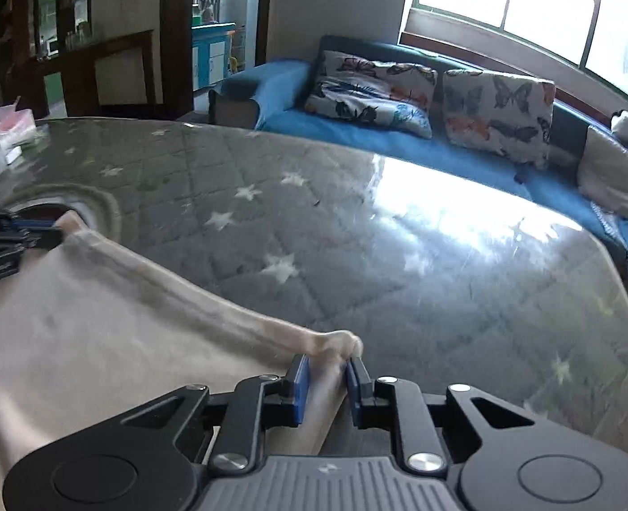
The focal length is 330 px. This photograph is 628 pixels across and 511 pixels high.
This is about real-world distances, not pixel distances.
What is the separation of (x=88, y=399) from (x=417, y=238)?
10.26 inches

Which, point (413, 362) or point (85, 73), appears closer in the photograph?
point (413, 362)

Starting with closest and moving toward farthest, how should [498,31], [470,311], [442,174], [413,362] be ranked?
[413,362], [470,311], [442,174], [498,31]

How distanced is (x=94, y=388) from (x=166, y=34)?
258.8 cm

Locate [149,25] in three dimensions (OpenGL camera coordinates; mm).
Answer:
(-1203, 1696, -1775)

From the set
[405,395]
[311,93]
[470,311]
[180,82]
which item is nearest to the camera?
[405,395]

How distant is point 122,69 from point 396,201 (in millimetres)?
2647

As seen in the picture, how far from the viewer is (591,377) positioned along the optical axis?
0.555 feet

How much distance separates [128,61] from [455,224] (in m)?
2.653

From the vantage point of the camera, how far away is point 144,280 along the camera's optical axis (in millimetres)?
201

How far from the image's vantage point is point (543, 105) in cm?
126.4

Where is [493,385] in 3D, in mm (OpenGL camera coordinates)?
(107, -76, -167)

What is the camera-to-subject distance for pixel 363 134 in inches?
51.18

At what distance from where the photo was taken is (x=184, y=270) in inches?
8.64

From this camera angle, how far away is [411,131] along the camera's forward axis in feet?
4.521

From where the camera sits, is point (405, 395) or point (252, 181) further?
point (252, 181)

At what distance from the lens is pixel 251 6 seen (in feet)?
10.582

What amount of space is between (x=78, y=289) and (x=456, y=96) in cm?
171.5

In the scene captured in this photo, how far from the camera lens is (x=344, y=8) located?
1.489 m

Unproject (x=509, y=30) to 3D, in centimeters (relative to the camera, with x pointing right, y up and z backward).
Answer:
(139.4, 170.5, -171.9)

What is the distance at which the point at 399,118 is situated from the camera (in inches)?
53.67

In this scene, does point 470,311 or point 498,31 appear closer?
point 470,311

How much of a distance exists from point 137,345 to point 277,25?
206.2 centimetres
